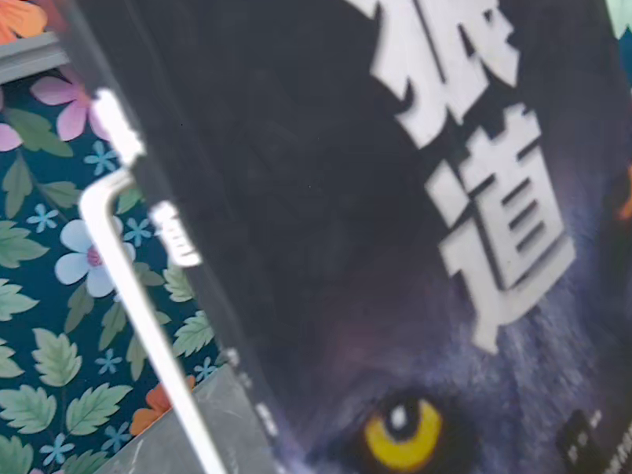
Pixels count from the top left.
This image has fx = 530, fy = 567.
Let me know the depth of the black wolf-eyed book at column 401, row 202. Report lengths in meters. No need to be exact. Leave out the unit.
0.11
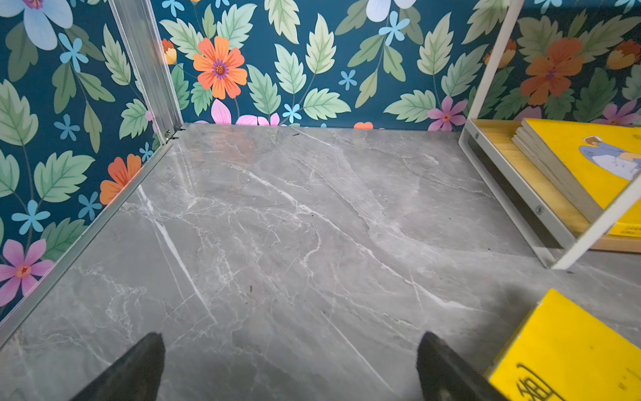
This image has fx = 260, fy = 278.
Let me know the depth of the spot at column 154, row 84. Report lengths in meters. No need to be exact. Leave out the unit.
0.40
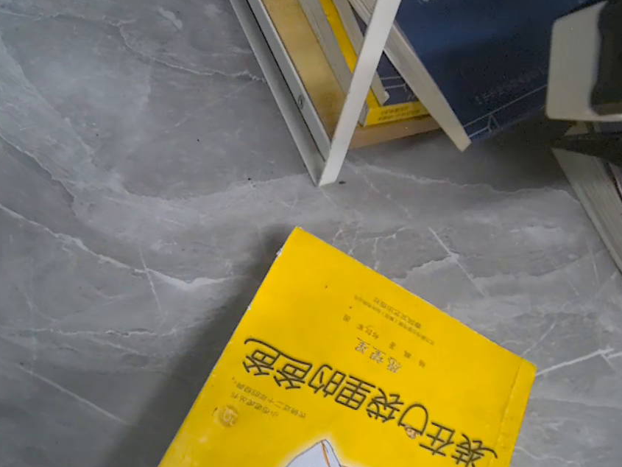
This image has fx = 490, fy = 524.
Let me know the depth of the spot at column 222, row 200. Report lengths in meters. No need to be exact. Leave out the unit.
0.30
